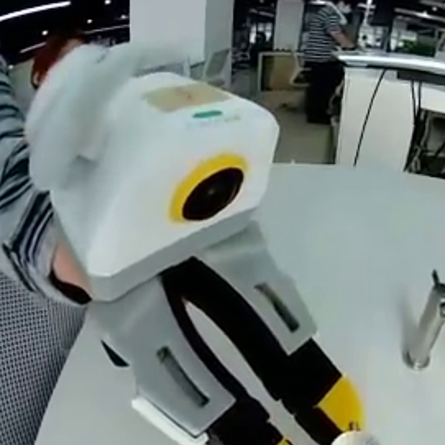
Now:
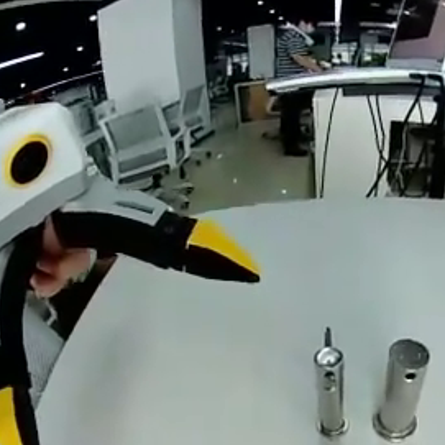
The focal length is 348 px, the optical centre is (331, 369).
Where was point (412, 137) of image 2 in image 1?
[434, 126]
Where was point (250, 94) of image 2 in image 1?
[273, 64]
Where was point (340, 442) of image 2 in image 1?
[422, 374]
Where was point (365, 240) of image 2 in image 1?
[422, 212]
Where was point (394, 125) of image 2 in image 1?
[420, 112]
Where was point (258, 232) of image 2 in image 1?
[321, 188]
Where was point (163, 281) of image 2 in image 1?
hidden
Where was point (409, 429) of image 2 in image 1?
out of view
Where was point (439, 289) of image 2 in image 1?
out of view
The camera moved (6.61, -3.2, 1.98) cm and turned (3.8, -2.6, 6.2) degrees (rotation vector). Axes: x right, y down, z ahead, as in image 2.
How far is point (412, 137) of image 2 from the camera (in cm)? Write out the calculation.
Same point in image 1: (434, 126)
Lens distortion: too large to triangulate
Depth by eye ≈ 210.2 cm
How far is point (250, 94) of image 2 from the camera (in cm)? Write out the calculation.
Same point in image 1: (273, 64)
Lens distortion: too large to triangulate
Depth by eye ≈ 343.9 cm
